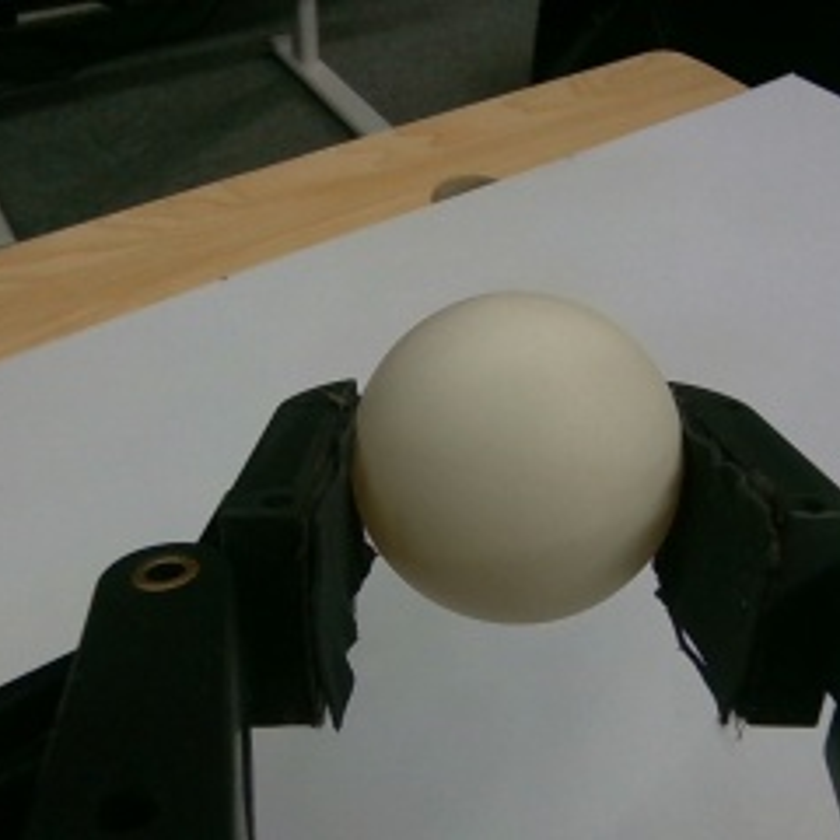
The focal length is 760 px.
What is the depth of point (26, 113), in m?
1.522
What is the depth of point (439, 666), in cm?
22.3
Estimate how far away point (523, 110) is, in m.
0.476
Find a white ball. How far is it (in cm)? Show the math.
Position in the image: (516, 421)
Opposite edges: (355, 458), (680, 458)
Apparent size = 680 - 355 = 325 px
Real size ≈ 3.9 cm
Depth = focal length × real size / apparent size = 760 × 3.9 / 325 = 9.1 cm
